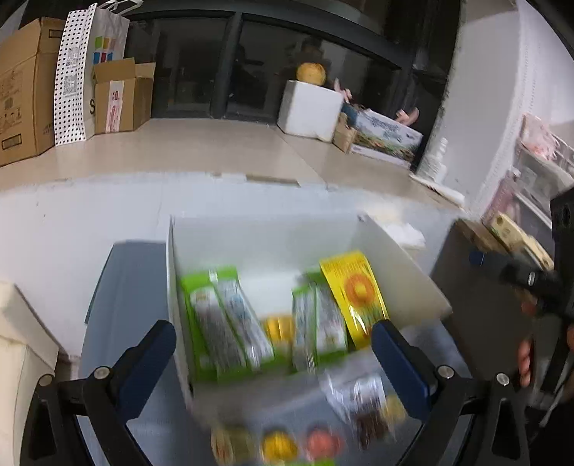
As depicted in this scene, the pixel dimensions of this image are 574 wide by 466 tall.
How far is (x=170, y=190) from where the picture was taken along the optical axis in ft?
1.08

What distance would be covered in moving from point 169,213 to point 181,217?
0.12 m

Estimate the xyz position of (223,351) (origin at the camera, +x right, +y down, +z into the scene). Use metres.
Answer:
(-0.066, 0.124, 0.219)

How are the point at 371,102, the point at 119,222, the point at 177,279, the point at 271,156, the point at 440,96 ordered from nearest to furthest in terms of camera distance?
the point at 177,279 → the point at 119,222 → the point at 271,156 → the point at 440,96 → the point at 371,102

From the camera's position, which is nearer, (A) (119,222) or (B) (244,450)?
(B) (244,450)

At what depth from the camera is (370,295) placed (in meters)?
0.29

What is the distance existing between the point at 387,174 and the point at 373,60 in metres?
0.59

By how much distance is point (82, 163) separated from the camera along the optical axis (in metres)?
0.30

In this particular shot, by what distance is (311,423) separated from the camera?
0.19 meters

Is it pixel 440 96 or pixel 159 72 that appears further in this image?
pixel 440 96

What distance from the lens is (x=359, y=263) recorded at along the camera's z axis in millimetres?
313

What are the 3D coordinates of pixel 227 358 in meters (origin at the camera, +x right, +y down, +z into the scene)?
(-0.061, 0.129, 0.215)

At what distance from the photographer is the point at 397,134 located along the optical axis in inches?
27.87

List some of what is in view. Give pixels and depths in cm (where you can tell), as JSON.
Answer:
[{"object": "orange ring", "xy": [356, 294]}, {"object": "white foam box", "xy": [311, 110], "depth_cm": 66.2}, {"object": "white open box", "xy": [395, 263], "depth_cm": 30.9}, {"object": "cream cushion", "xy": [5, 332]}]

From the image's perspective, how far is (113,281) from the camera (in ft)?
0.91

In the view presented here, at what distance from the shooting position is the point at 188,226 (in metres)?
0.26

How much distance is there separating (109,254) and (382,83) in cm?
112.3
